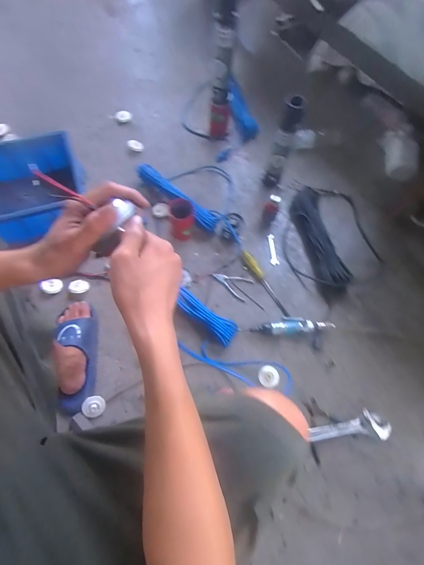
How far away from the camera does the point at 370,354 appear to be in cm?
84.9

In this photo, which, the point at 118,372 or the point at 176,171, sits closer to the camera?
the point at 118,372

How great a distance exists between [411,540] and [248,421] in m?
0.745

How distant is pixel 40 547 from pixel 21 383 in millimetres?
190

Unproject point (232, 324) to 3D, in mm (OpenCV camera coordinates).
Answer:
(61, 124, 839)

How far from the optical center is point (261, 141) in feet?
3.697

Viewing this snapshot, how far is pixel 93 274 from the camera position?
0.894 m

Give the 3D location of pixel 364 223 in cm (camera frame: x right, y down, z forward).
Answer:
(55.6, -21.4, 103.1)

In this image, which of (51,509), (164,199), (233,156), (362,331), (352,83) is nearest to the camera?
(51,509)

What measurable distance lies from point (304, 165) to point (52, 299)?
1.020 meters

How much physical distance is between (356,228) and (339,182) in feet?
0.708

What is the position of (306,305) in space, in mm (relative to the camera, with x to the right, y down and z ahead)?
(296, 71, 882)

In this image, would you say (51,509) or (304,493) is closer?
(51,509)

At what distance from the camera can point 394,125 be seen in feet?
3.854

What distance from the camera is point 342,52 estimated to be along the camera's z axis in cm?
126.5

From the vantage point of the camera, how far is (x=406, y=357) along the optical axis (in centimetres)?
85.2

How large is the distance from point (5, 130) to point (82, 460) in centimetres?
129.2

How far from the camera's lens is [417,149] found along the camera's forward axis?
44.17 inches

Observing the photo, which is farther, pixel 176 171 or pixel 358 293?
pixel 176 171

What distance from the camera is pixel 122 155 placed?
113.7 cm

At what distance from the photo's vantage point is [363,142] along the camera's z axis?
3.827 ft

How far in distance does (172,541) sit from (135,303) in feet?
0.649

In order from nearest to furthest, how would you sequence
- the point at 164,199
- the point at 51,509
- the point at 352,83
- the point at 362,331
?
the point at 51,509 < the point at 362,331 < the point at 164,199 < the point at 352,83
